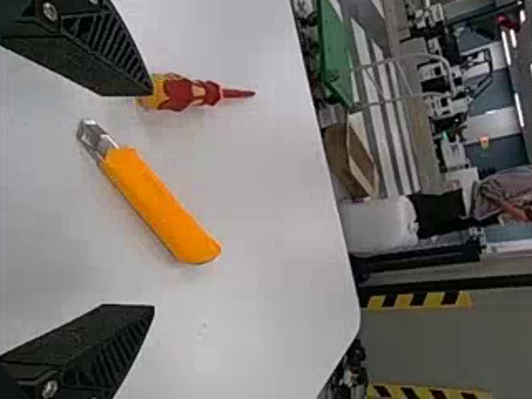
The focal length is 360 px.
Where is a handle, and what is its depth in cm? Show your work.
Pixel: (192, 245)
Edges: (108, 150), (207, 262)
Size in the image = sqrt((207 - 108)^2 + (262 - 150)^2) = 149 px
Physical size: about 11.9 cm
Distance from the camera = focal length * physical size / size in the image = 360 * 11.9 / 149 = 28.8 cm
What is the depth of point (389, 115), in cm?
525.3
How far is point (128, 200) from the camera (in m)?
0.272
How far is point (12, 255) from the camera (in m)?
0.205
